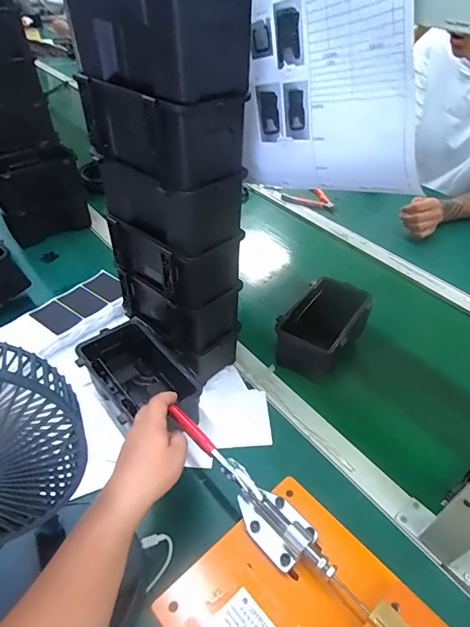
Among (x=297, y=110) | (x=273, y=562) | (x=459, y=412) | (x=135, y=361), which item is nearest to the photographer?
(x=273, y=562)

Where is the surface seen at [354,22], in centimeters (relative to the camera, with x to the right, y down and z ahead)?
(9.1, -21.9, 31.6)

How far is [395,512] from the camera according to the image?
1.524 ft

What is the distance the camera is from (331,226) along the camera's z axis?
973 mm

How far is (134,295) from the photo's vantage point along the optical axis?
59.3 cm

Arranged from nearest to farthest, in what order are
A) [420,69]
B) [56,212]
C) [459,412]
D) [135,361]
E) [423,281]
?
[135,361], [459,412], [423,281], [56,212], [420,69]

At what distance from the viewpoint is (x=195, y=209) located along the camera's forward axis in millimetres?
433

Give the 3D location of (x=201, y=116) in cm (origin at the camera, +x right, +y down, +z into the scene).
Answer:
(-3.0, -17.8, 38.3)

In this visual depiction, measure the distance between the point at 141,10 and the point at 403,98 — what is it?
22.2 centimetres

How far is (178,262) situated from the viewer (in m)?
0.48

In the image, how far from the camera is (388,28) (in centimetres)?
29.2

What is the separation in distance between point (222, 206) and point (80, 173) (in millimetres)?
565

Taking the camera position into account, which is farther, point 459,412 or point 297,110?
point 459,412

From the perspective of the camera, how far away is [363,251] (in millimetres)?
919

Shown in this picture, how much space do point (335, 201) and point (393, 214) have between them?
0.15 meters

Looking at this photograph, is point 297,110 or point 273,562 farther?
point 297,110

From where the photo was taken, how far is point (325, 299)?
0.66 m

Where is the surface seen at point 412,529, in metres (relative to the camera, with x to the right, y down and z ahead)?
(0.209, 0.254, 0.448)

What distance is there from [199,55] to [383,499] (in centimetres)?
51.0

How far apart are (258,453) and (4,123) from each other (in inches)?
32.85

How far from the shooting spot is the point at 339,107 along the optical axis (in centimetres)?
36.0

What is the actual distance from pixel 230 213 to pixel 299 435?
309 mm

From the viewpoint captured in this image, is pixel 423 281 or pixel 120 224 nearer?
pixel 120 224
